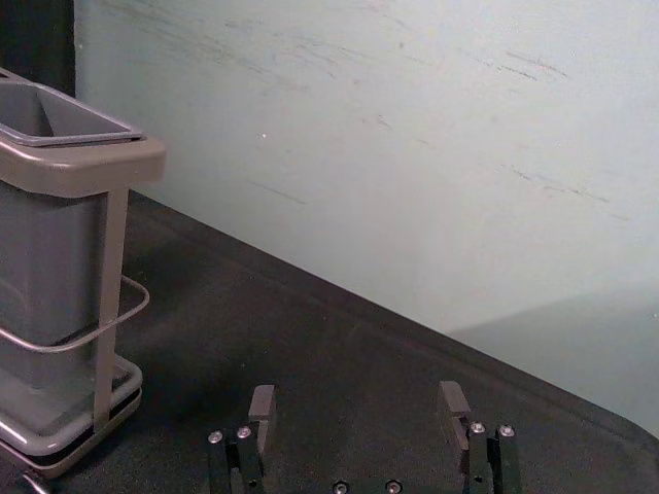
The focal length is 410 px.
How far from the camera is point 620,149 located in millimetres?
561

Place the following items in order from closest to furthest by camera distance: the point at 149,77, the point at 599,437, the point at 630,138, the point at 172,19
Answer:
the point at 599,437 → the point at 630,138 → the point at 172,19 → the point at 149,77

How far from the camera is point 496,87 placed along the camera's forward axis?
58.0 cm

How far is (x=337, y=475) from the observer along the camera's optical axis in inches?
10.32

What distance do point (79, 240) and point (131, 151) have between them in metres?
0.043

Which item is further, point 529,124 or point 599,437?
point 529,124

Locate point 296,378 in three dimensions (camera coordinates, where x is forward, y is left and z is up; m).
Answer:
(0.312, 0.025, -0.101)

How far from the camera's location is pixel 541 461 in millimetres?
315

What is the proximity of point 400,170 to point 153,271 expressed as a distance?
1.424 ft

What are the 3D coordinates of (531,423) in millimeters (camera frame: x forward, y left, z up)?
(342, -173, -150)

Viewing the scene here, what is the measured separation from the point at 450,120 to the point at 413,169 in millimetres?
92

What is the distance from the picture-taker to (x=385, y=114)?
642 mm

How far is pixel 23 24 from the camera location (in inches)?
27.37

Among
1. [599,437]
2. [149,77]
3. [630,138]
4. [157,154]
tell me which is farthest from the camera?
[149,77]

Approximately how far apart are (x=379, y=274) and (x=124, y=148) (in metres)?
0.625

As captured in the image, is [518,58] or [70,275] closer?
[70,275]

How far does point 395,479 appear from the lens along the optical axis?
0.891 ft

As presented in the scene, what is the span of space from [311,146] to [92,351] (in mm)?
562

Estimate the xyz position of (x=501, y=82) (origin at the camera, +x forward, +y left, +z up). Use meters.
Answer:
(0.576, -0.247, 0.236)

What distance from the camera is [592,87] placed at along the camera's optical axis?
545 mm

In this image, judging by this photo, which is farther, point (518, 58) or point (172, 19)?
point (172, 19)

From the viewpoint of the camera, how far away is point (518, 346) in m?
0.715

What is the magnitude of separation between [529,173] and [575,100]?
11.2cm
